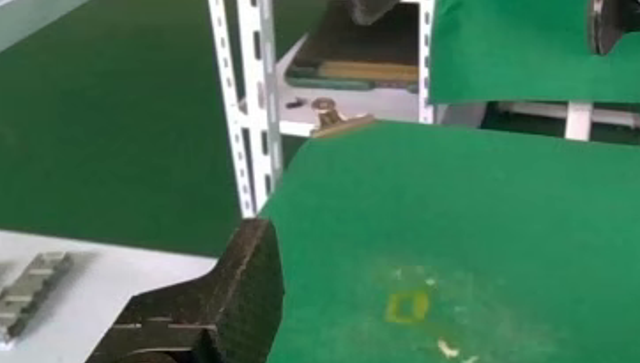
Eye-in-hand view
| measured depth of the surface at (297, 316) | 59.2cm |
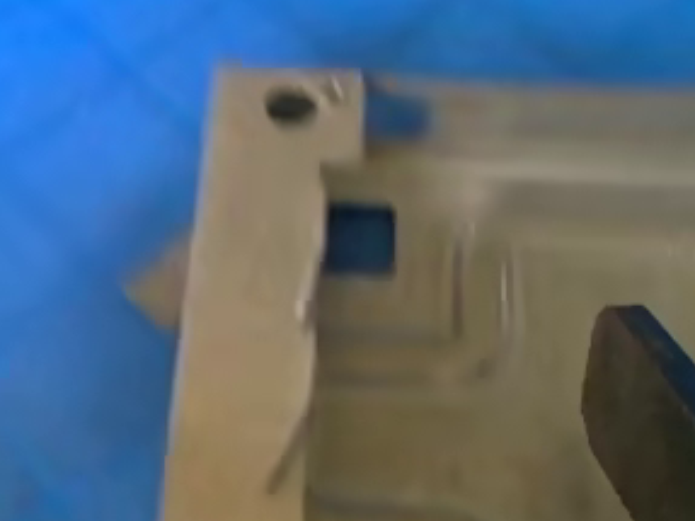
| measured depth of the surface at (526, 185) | 23.7cm |
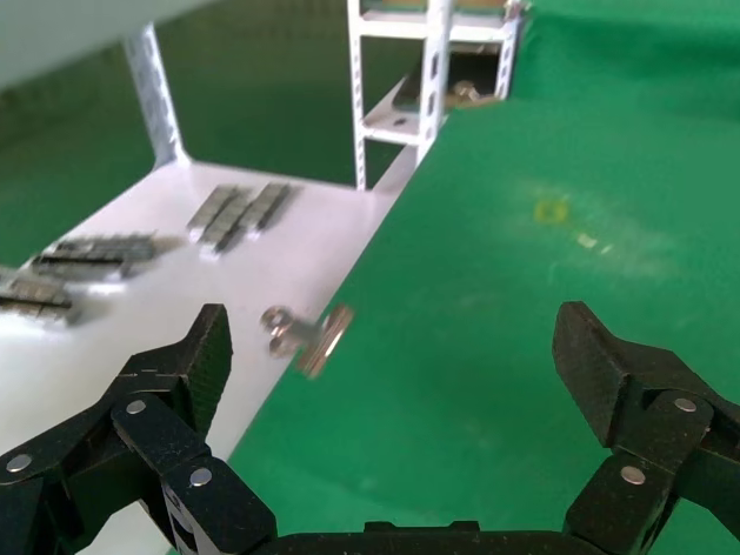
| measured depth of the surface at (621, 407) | 12.3cm |
